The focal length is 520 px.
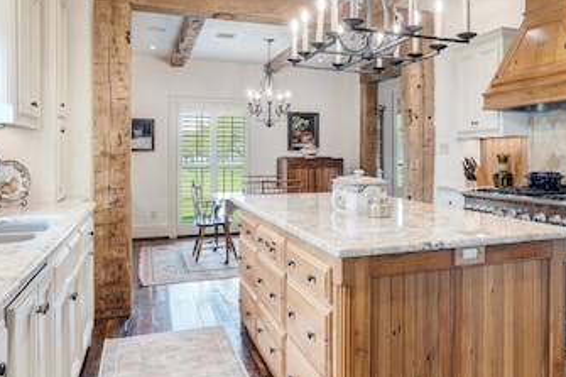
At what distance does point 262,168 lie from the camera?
8575 millimetres

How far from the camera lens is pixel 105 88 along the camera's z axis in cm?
427

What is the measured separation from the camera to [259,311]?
324cm

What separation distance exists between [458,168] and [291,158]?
3208mm

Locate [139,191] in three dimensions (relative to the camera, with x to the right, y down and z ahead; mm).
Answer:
(-2053, 35, 8134)

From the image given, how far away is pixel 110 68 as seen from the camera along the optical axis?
428 centimetres

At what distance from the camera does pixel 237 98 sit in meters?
8.40

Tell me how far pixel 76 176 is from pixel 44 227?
5.12 ft

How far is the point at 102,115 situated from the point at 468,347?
11.0 feet

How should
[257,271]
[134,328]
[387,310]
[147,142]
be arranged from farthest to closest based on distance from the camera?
[147,142], [134,328], [257,271], [387,310]

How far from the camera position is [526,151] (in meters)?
4.59

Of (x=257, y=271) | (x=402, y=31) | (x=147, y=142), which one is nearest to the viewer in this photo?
(x=402, y=31)

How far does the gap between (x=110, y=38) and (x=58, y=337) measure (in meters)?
2.67

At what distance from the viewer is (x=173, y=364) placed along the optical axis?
3.31m

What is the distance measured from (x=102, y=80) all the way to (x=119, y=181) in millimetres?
796

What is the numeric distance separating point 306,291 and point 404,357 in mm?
525

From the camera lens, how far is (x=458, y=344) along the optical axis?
197cm

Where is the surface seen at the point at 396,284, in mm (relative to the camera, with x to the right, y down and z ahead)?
(424, 356, 1893)

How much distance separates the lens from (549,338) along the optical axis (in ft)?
6.77

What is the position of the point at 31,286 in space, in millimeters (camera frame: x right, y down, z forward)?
(-749, 295, 1749)

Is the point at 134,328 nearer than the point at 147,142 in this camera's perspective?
Yes

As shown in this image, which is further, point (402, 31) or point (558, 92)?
point (558, 92)

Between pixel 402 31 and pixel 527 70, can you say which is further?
pixel 527 70
